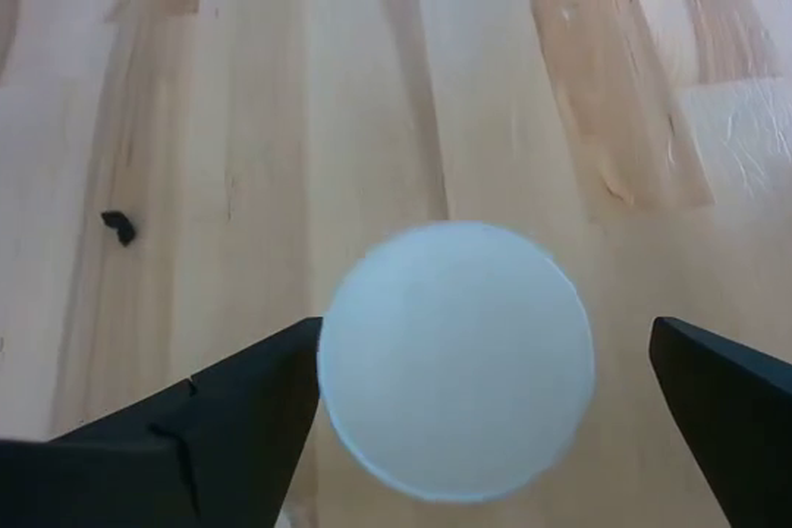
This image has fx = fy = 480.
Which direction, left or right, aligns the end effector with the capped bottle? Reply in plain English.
Left, judging by the image.

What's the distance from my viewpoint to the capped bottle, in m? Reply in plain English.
I'd say 0.080 m.

